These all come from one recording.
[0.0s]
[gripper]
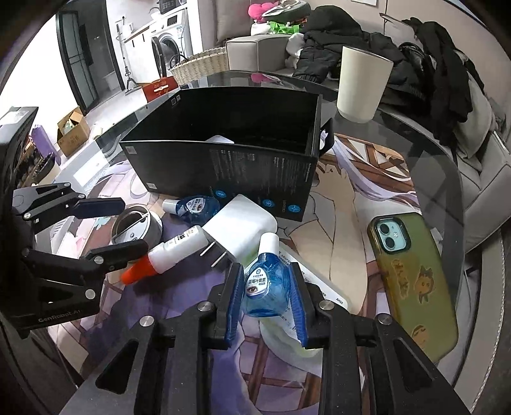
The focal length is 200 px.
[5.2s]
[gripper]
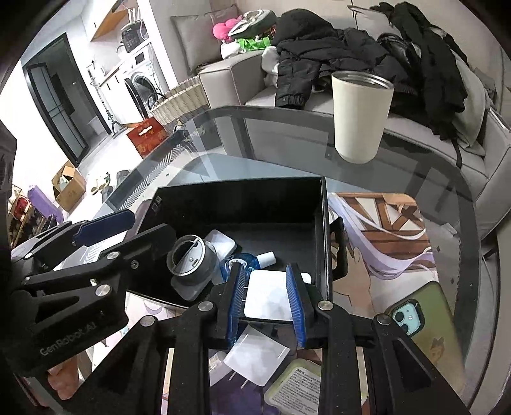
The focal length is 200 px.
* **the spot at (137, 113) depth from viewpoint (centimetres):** 164.2
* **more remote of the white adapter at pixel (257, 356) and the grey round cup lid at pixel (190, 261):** grey round cup lid
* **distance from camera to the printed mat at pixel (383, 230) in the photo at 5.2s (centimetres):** 19.9
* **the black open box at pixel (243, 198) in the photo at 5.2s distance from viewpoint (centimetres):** 19.3
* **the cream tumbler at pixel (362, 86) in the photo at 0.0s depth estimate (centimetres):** 21.8
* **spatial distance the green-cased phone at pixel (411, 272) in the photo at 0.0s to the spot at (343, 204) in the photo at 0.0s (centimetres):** 9.5
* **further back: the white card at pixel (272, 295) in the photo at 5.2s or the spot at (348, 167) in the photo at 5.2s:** spot at (348, 167) in the photo at 5.2s
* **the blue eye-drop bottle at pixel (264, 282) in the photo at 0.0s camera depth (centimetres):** 10.8
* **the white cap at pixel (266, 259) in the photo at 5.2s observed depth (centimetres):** 18.9
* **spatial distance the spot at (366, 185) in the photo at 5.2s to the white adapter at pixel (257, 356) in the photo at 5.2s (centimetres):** 24.2
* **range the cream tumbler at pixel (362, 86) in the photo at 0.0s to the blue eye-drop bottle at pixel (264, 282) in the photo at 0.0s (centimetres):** 30.4
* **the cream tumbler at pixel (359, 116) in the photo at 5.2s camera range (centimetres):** 19.9
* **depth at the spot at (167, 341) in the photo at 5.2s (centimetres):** 6.1
